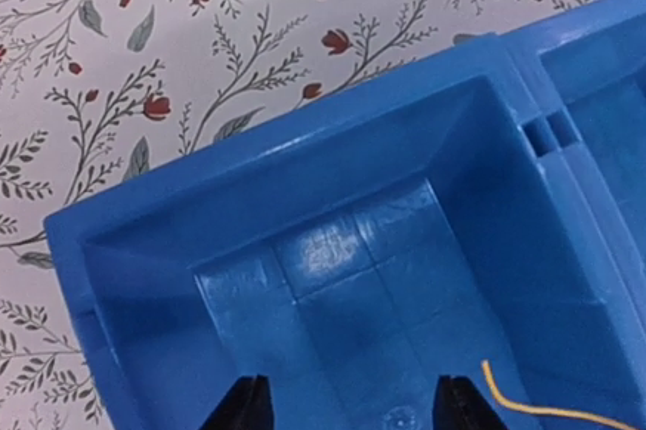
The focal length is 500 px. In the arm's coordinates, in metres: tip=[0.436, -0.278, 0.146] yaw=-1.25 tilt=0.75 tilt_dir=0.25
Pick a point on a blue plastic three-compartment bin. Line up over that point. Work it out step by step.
Blue plastic three-compartment bin: at (578, 201)
Where the gripper would land: (334, 343)
Error right in the image ≈ 0.069 m
Error up in the image ≈ 0.047 m
Image right, in the arm's axes = (cos(yaw), sin(yaw)) = (cos(-1.25), sin(-1.25)) = (0.315, -0.949)
Image up, in the arm's axes = (-sin(yaw), cos(yaw)) = (0.949, 0.315)
Move = error right × image right + error up × image up = 0.069 × (0.315, -0.949) + 0.047 × (0.949, 0.315) = (0.066, -0.051) m
New position = tip + move = (0.436, -0.278) + (0.066, -0.051) = (0.502, -0.329) m
Length of the move = √(0.066² + (-0.051)²) = 0.083 m
Lined up to begin with (within 0.02 m)? 0.083 ≥ 0.02, so no
